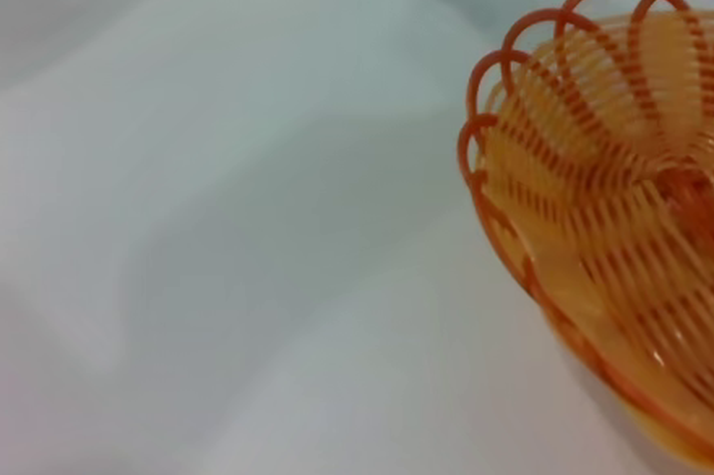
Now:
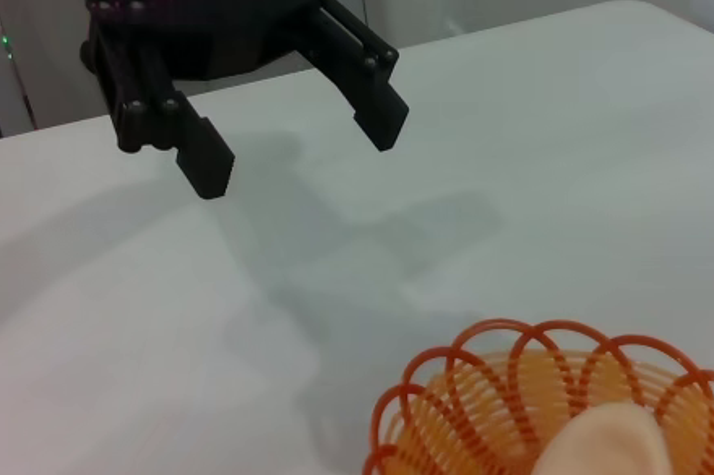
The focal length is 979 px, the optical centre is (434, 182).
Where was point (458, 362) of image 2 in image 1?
[569, 27]
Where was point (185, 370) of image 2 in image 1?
[273, 53]
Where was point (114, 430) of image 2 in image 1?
[201, 113]
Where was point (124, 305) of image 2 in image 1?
out of view
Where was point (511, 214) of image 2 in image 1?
out of view
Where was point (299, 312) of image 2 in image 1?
out of view
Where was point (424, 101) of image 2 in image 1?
out of view
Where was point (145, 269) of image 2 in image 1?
out of view
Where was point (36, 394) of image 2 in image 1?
[121, 78]
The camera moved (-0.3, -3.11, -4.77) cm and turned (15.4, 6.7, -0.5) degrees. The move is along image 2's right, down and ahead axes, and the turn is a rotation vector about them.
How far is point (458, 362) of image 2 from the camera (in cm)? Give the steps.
In image 1: (569, 27)
Lens distortion: small
With the camera's turn undone = (569, 27) rotated by (-15.4, -6.7, 0.5) degrees = (453, 293)
Shift in y = 293 − 362 = -69 px
Pixels from centre = 293 − 182 = 111 px
Depth = (focal length × move down − pixels from centre × move ahead) ÷ shift = (979 × (-3.11) − 111 × (-4.77)) ÷ (-69) = (-3044.69 − (-529.47)) ÷ (-69) = -2515.22 ÷ (-69) = 36.5 cm
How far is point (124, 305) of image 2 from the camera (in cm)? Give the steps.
In image 1: out of view, so can't triangulate
Depth by eye ≈ 51.4 cm
